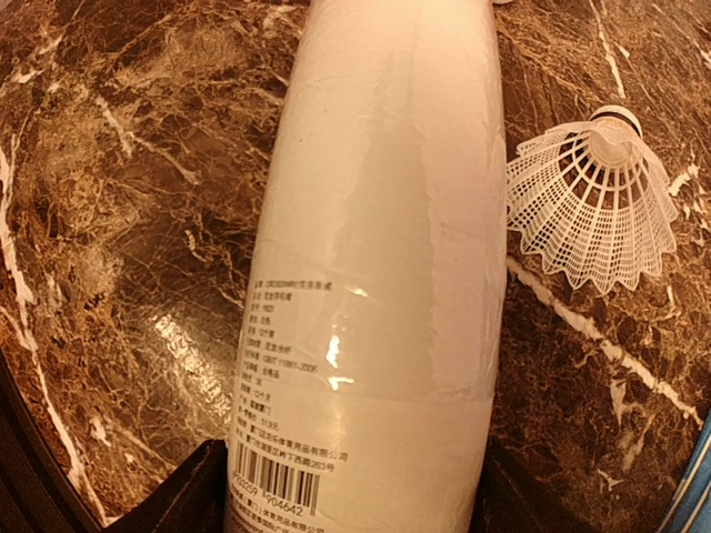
[request] dist pixel (632, 493) to the shuttlecock at (589, 212)? (in centimeters)
[reply] approx. 12.7 cm
[request] Tell me the distance from the camera to the shuttlecock at (589, 212). (in centimeters)
[reply] approx. 13.3 cm
[request] which one is more distant pixel (649, 278) or pixel (366, 239)
[reply] pixel (649, 278)
[request] Need to know the nearer one: pixel (112, 98) or pixel (439, 106).
[reply] pixel (439, 106)
[request] How much is the distance from pixel (439, 106) to pixel (649, 278)? (in centimeters)
[reply] approx. 13.3 cm
[request] Tell me which of pixel (622, 454) and pixel (349, 53) sits nearer to the lens.
[reply] pixel (349, 53)
[request] Distance between pixel (622, 454) and pixel (366, 239) please
(in centimeters)
[reply] approx. 14.9 cm
[request] Is pixel (632, 493) at less than 20 cm from the camera? Reply YES or NO.
[reply] YES
